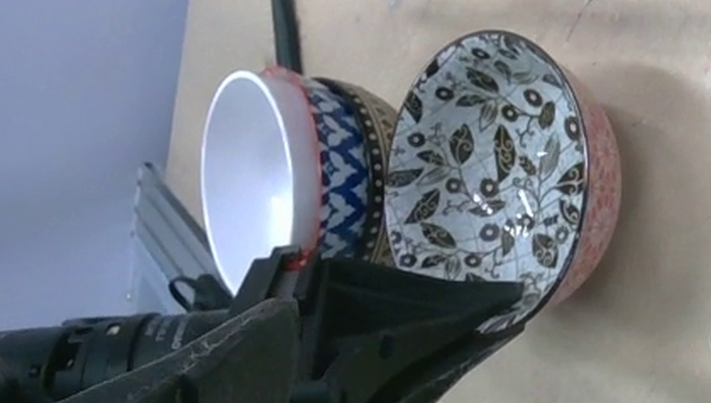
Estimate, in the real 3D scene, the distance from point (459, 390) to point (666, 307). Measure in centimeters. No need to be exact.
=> About 14 cm.
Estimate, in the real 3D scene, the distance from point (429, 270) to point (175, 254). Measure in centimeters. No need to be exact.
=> About 43 cm.
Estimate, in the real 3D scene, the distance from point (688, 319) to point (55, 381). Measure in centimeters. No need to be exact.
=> About 22 cm.
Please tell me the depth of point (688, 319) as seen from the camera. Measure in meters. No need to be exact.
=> The depth is 0.26 m.
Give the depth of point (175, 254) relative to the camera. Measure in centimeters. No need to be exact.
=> It's about 72 cm away.
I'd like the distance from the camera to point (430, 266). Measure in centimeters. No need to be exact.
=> About 33 cm.
